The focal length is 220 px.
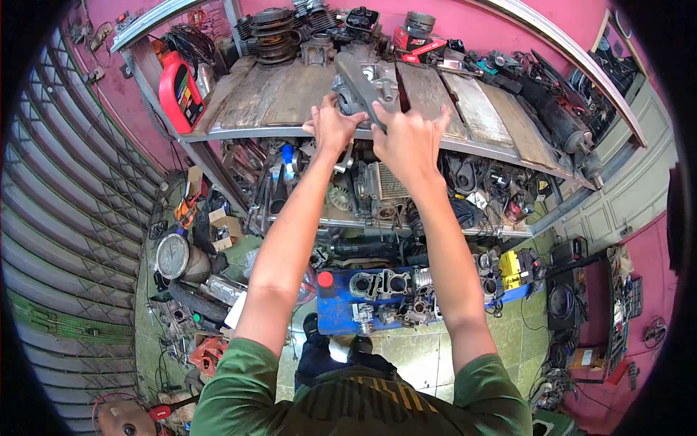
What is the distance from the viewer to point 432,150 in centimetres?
27.8

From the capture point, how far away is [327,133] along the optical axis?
0.38 meters

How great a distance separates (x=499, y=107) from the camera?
1.847 ft

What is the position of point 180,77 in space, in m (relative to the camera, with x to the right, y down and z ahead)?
(-0.394, -0.343, 0.353)

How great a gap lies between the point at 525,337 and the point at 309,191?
1.91 m

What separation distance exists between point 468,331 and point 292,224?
318mm

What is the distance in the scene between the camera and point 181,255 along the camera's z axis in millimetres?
1109

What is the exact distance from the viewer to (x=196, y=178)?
4.974 feet

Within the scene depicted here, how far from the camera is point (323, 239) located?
1.44m

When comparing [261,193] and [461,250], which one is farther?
[261,193]

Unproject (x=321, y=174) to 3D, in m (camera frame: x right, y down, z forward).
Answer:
(-0.036, -0.075, 0.372)

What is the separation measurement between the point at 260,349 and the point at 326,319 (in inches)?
27.32

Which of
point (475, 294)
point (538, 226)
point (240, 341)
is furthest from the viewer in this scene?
point (538, 226)

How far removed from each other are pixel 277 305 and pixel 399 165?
0.833ft

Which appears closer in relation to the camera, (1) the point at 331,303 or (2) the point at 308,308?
(1) the point at 331,303

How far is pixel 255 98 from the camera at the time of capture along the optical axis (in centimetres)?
53.9

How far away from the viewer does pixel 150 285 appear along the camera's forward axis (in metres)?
1.22

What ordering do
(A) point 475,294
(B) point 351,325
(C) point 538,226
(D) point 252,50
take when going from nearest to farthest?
(A) point 475,294
(D) point 252,50
(B) point 351,325
(C) point 538,226

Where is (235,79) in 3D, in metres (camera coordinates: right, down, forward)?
(-0.358, -0.467, 0.581)

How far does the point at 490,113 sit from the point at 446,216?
52.8 centimetres

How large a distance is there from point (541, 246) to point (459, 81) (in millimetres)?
1836

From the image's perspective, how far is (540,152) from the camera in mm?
479

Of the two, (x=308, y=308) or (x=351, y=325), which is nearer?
(x=351, y=325)
